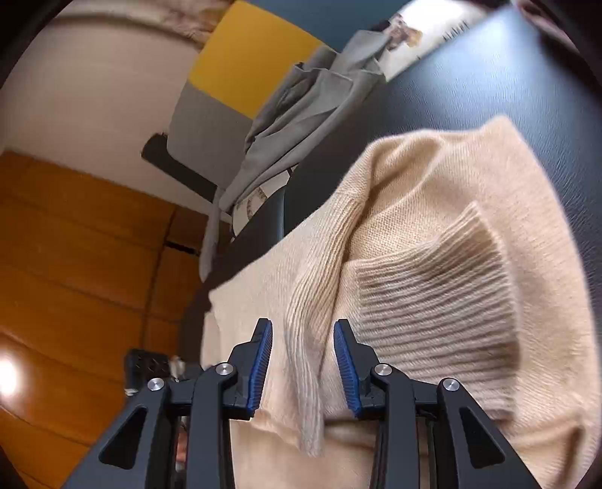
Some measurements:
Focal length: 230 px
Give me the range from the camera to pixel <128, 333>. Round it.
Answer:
About 88 cm.
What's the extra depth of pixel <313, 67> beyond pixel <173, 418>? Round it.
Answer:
Close to 42 cm.
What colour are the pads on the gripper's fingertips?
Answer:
The pads on the gripper's fingertips are blue.
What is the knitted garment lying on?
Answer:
A dark, smooth surface
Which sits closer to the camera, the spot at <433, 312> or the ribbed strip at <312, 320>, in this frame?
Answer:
Looks like the spot at <433, 312>.
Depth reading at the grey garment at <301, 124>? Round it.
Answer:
Its depth is about 51 cm.
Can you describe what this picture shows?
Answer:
A black two-fingered gripper reaches towards a rumpled beige knit garment on a dark surface, with a grey cloth, a yellow and grey panel and a brown tiled floor or wooden surface behind it.
